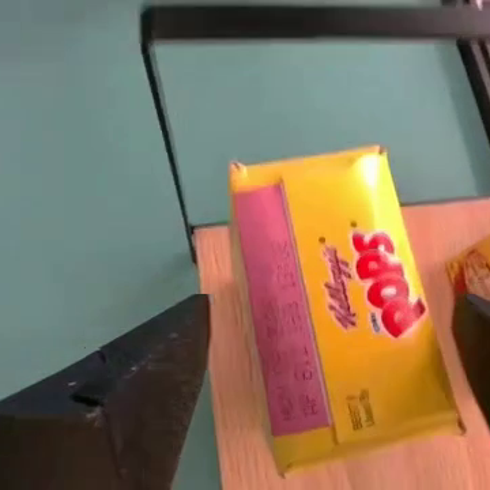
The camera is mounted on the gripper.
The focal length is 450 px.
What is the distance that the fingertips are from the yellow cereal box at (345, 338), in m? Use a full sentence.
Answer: Measured at the fingertips, my distance to the yellow cereal box at (345, 338) is 0.014 metres.
